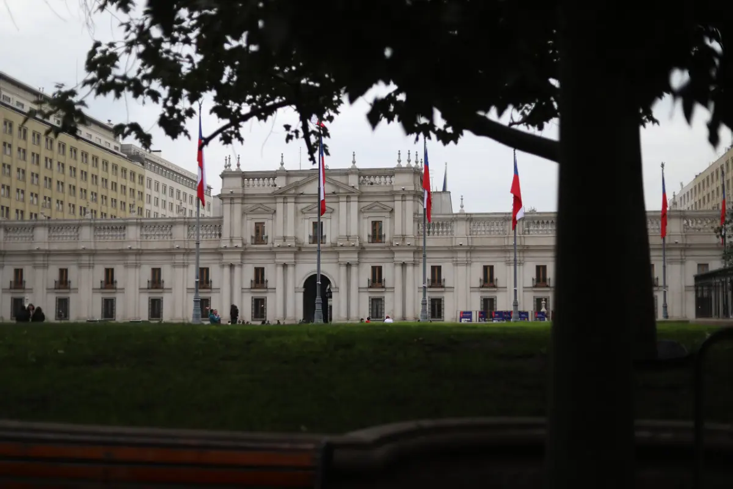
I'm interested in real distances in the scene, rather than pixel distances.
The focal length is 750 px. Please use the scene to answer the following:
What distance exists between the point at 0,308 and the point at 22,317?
35821mm

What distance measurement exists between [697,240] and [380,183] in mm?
24742

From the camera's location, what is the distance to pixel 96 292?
6316cm

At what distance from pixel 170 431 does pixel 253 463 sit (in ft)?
2.10

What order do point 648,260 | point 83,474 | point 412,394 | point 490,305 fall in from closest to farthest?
point 83,474
point 412,394
point 648,260
point 490,305

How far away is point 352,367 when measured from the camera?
7.71 meters

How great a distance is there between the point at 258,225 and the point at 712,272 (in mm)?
42020

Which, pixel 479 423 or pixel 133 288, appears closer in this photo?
pixel 479 423

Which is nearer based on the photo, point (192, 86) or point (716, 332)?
point (716, 332)

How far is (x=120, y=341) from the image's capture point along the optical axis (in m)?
9.30

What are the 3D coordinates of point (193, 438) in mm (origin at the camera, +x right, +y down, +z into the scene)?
(-1002, 1127, 4379)

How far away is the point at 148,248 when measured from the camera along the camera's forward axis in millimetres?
62875

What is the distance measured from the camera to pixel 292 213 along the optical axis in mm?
62000

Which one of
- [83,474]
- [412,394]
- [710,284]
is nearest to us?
[83,474]

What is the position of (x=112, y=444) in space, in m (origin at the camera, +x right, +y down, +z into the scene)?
(-1.44, 1.14, 4.29)

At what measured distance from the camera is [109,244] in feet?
208

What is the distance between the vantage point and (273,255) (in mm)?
61781

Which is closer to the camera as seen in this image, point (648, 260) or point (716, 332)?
point (716, 332)

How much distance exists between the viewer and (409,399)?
20.9ft

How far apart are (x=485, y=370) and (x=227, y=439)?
12.7 feet

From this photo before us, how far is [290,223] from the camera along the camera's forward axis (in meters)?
62.0

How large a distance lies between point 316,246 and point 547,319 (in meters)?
19.1

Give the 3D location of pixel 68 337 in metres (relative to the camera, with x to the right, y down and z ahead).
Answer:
(-3.99, 1.25, 10.11)
